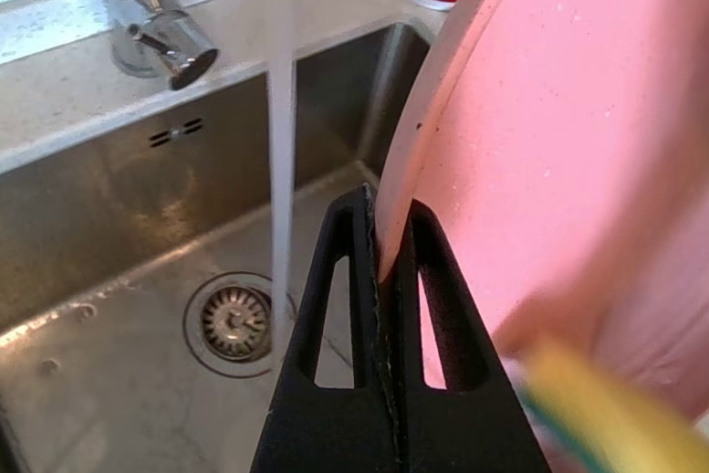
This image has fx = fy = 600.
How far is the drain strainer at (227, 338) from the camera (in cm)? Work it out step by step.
Actual size: about 11.6 cm
Opposite edges: (227, 375), (228, 273)
Size in pixels = sqrt((228 - 227)^2 + (375 - 273)^2) = 102 px
Distance = focal length * actual size / size in pixels = 600 * 11.6 / 102 = 68.2 cm
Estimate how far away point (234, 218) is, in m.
0.70
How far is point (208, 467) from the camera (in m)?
0.57
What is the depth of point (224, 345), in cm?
64.0
